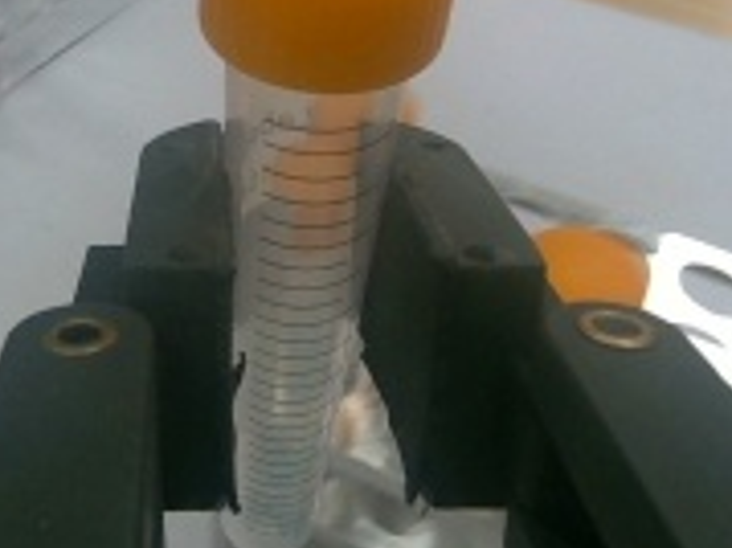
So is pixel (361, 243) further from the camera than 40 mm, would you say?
Yes
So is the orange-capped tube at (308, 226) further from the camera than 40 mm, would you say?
Yes
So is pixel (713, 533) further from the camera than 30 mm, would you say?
Yes
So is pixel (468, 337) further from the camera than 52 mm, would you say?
Yes
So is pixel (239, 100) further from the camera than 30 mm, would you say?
Yes
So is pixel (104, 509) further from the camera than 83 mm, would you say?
No
